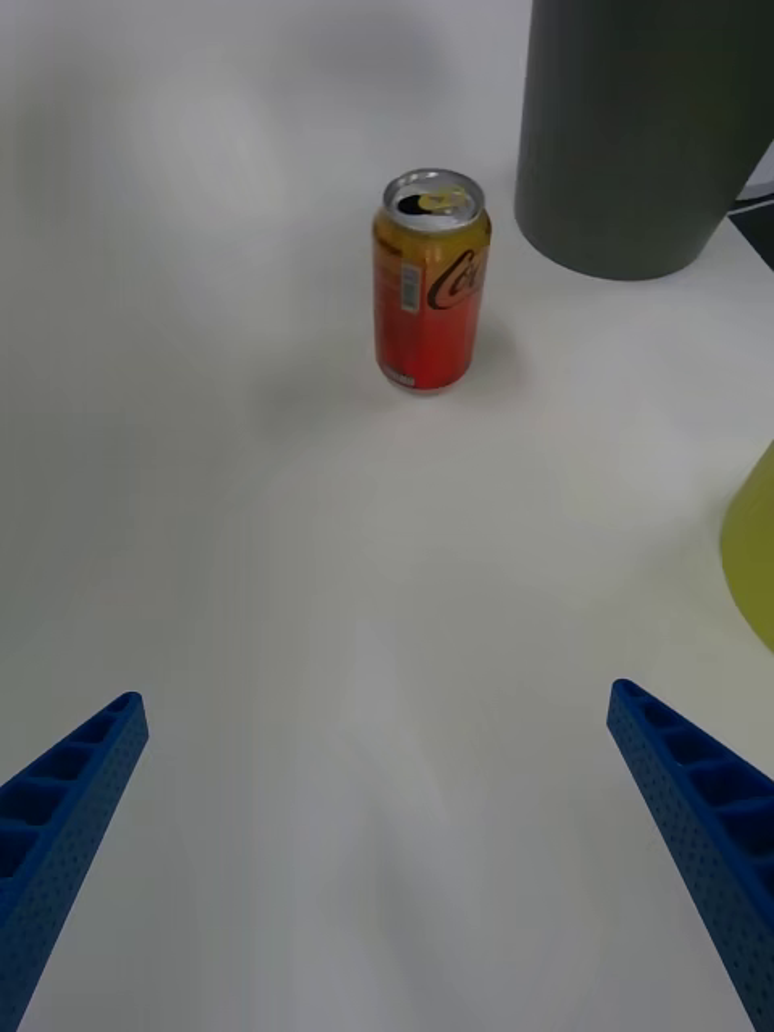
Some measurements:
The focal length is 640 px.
How far does the camera sit from the gray bin at (647, 131)? Measure in inches. Answer in JSON. Answer: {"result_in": 15}
how wide is the can at (432, 281), more than 5 inches? Answer in JSON. Answer: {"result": false}
How far off is the can at (432, 281) from the gray bin at (647, 131)? Measure in inches. Answer in JSON. Answer: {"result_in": 7}
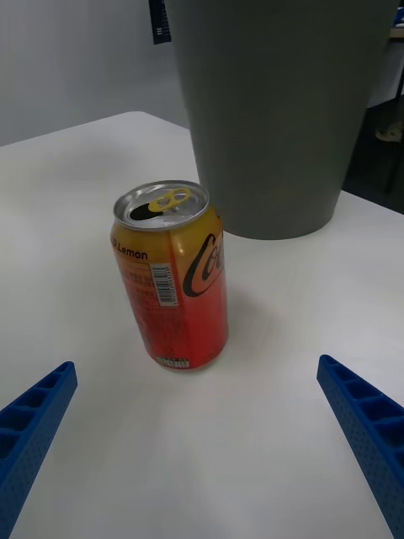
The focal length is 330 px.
How far does the camera sit from the can at (172, 274)? Measure in inches. Answer in JSON. Answer: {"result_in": 7}
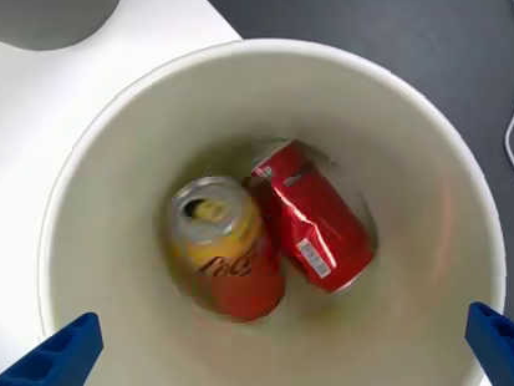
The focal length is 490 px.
How far does the camera sit from the crushed red can at (309, 218)? Measure in inches. Answer in JSON. Answer: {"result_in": 15}
